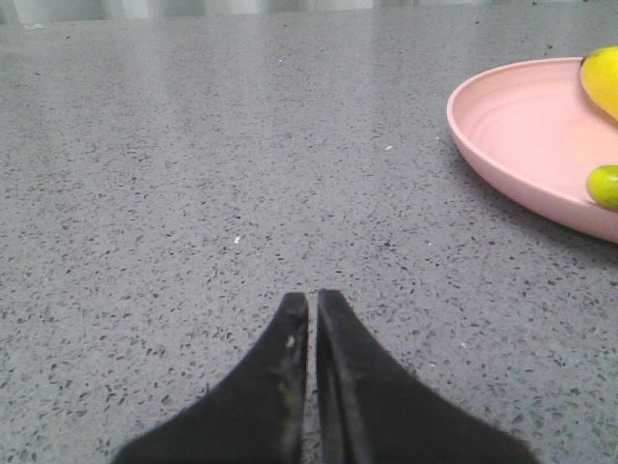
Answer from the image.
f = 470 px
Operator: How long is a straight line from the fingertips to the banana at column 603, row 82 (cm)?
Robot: 27.1 centimeters
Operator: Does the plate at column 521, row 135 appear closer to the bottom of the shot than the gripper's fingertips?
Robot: no
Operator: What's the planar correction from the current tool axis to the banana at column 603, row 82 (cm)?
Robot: 17.9 centimeters right and 4.4 centimeters up
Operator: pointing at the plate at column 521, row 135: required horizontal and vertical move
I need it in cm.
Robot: 13.0 centimeters right and 1.4 centimeters up
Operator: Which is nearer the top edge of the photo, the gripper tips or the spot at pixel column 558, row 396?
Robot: the gripper tips
